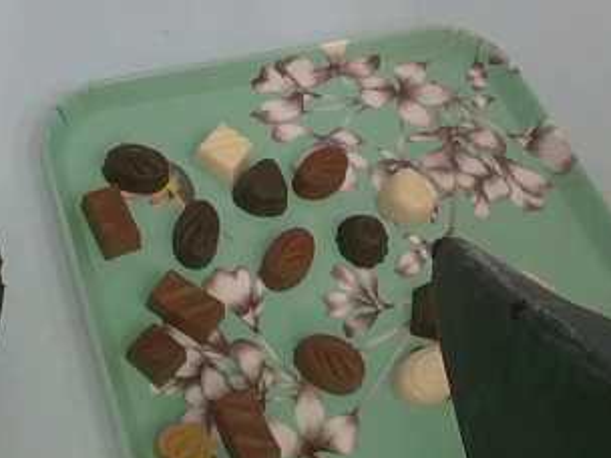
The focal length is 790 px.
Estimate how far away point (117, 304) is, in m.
0.387
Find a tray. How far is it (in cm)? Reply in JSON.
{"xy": [433, 99], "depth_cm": 49.8}
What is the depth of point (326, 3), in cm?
53.7
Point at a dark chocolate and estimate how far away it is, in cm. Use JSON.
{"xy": [260, 193], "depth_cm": 42.2}
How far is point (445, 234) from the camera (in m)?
0.443
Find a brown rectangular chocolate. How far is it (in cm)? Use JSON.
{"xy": [238, 414], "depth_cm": 35.5}
